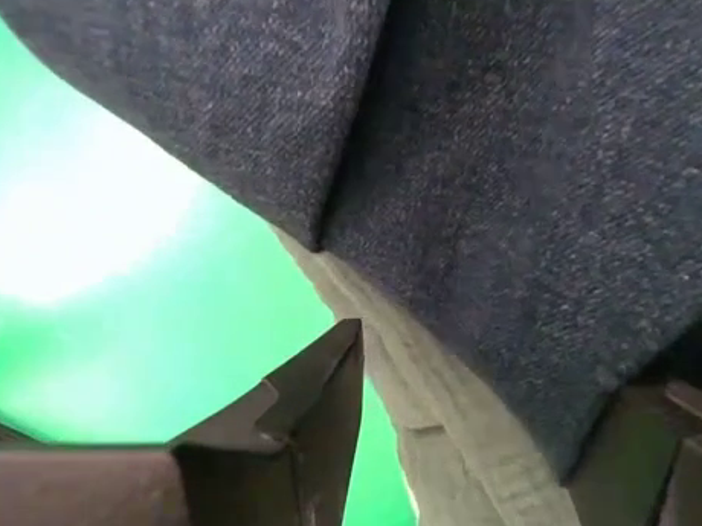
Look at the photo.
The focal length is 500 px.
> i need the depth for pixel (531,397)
Roughly 9.0 centimetres
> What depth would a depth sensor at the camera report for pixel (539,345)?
Roughly 8.7 centimetres
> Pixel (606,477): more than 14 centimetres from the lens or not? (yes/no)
No
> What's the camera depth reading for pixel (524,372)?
Roughly 9.0 centimetres
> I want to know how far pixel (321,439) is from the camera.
Roughly 6.8 centimetres
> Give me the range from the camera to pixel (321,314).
Roughly 21.8 centimetres
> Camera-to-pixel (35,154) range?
Roughly 24.9 centimetres
